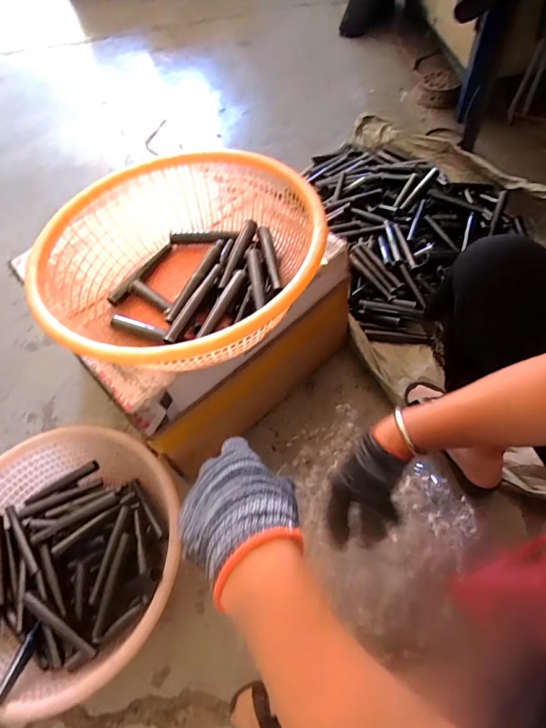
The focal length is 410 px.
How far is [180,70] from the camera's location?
1841mm

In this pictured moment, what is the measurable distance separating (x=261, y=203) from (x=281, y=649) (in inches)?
25.90

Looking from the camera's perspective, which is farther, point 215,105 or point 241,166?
point 215,105

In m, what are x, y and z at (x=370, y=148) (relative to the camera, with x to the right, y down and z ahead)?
(0.305, -0.675, 1.295)

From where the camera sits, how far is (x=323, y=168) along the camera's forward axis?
1.21 m

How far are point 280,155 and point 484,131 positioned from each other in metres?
0.66

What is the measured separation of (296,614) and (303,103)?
1.59m

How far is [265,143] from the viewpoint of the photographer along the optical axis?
1457mm

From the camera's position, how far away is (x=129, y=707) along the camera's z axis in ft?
2.08

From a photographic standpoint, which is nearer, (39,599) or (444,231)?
(39,599)

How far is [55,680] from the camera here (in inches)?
23.42

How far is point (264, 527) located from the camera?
0.25 m

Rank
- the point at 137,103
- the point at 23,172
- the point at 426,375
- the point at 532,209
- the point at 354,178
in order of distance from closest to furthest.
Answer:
the point at 426,375
the point at 532,209
the point at 354,178
the point at 23,172
the point at 137,103

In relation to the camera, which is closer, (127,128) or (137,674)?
(137,674)

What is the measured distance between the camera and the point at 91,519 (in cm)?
71.7

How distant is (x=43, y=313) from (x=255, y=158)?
0.39 metres

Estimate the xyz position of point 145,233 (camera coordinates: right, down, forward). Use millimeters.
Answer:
(-222, -228, 721)

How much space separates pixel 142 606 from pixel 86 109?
1.77m

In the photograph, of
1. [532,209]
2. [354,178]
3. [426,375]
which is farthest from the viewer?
[354,178]

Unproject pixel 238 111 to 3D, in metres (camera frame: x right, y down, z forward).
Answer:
(-0.124, -0.913, 1.495)

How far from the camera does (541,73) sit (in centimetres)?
119.9

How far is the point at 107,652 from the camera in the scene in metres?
0.63

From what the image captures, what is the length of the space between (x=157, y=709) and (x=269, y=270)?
2.256 ft
